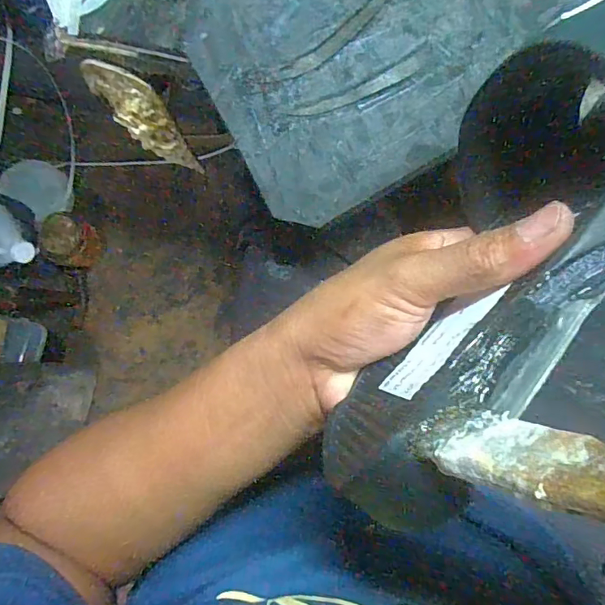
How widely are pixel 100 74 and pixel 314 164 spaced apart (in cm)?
25.5

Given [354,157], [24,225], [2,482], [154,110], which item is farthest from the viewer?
[154,110]

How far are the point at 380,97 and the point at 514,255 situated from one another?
245 mm

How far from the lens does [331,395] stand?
0.712 ft

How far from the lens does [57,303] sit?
0.33 metres

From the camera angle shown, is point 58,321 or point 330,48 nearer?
point 58,321

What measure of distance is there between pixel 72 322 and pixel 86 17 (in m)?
0.29

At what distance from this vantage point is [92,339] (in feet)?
1.18

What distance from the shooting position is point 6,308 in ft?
0.93

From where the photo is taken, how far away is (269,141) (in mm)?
374

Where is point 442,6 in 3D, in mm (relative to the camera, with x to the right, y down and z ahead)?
(108, -230, 363)

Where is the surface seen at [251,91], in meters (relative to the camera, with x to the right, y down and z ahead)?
(-0.042, -0.173, 0.380)

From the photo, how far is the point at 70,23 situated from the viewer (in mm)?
414

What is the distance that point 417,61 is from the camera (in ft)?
1.19

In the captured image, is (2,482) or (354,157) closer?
(2,482)

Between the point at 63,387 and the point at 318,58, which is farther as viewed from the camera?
the point at 318,58

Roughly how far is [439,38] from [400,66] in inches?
1.39

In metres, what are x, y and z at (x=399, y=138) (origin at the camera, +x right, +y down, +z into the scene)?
(0.074, -0.126, 0.358)

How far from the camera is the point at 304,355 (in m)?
0.21

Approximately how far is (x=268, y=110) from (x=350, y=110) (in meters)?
0.07

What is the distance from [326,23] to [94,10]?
0.22 m

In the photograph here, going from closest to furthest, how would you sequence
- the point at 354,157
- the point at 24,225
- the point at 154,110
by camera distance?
the point at 24,225
the point at 354,157
the point at 154,110

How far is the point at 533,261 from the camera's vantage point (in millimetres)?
164
